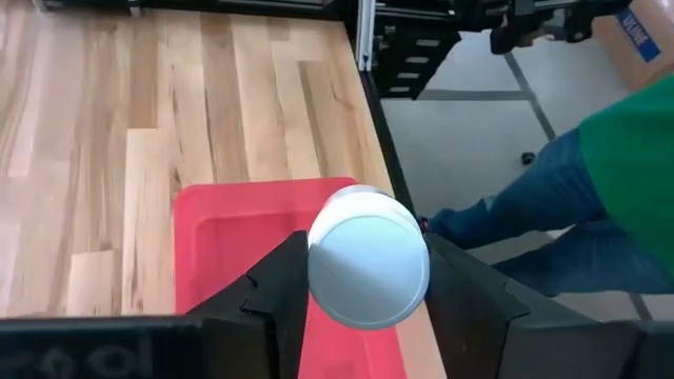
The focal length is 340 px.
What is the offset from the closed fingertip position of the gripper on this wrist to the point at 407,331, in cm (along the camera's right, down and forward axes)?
(6.6, 13.7, 27.4)

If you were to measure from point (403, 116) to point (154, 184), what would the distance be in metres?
1.494

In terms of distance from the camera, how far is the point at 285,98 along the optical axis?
0.474 m

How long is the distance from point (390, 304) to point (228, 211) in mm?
315

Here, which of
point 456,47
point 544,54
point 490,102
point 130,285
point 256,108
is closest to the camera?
point 130,285

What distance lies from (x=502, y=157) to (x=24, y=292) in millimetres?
1893

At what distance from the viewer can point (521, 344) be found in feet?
0.188

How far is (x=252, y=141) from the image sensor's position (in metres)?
0.432

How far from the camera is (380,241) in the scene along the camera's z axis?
0.311 feet

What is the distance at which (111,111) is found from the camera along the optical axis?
39.9 cm

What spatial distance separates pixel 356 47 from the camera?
1.780 ft

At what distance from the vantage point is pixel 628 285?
702mm

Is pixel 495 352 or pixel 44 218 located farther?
pixel 44 218

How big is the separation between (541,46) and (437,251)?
112.83 inches

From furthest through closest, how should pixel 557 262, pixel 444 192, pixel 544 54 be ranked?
pixel 544 54, pixel 444 192, pixel 557 262

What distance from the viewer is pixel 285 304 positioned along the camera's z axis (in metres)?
0.073

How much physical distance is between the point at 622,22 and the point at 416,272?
3.417 m

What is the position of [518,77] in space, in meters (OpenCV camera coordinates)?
(1.128, -0.726, 2.131)

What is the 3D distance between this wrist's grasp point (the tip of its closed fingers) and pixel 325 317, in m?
0.282

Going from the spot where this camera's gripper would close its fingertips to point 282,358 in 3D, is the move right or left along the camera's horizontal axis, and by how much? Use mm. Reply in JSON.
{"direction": "left", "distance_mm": 22}

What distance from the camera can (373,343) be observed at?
36.0 cm

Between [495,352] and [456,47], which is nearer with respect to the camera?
[495,352]

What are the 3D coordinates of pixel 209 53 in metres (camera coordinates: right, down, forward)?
(-0.181, -0.194, 0.471)

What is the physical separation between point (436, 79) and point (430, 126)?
35.4cm

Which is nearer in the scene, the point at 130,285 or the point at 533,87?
the point at 130,285

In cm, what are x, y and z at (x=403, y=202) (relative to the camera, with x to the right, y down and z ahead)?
(8.5, 1.3, 45.3)

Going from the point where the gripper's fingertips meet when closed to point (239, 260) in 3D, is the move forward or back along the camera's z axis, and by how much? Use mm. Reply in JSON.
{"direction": "forward", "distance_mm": 258}
